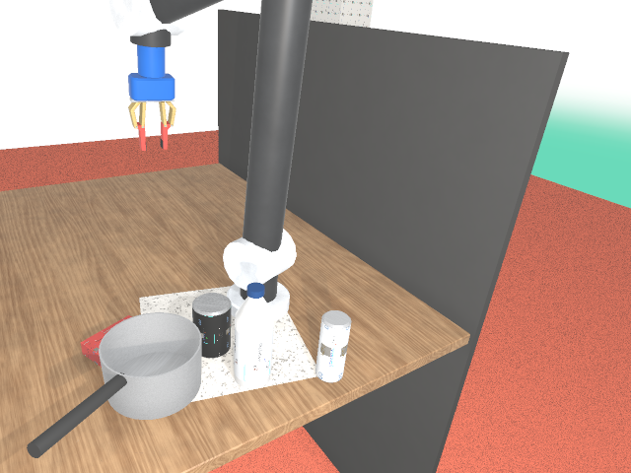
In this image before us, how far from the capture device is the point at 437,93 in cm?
99.8

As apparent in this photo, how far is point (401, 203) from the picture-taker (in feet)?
3.756

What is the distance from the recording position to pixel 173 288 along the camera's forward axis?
1100 millimetres

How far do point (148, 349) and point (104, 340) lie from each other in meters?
0.118

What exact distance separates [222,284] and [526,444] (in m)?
1.447

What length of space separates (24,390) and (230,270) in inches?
17.03

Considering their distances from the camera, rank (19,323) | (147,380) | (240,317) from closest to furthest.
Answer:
(147,380) → (240,317) → (19,323)

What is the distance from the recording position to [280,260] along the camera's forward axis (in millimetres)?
984

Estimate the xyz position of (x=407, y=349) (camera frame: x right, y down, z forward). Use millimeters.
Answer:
(192, 237, 987)

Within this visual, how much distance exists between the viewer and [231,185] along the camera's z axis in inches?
68.15

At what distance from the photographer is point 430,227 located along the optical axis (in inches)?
42.81

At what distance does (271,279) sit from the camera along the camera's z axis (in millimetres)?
1002

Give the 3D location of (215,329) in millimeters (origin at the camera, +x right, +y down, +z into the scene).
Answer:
(-189, 176, 865)

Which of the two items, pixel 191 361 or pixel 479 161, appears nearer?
pixel 191 361

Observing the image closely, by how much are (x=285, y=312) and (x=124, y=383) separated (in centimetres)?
40.7

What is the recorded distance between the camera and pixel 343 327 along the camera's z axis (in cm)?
81.6

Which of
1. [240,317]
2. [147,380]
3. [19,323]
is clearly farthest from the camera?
[19,323]

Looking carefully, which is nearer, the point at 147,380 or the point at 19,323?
the point at 147,380

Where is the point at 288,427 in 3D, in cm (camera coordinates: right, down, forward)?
(-4.7, 32.6, 79.0)

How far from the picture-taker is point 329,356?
84.2cm

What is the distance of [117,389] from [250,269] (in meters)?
0.350

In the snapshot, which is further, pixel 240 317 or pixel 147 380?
pixel 240 317

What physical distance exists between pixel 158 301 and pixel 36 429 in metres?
0.376
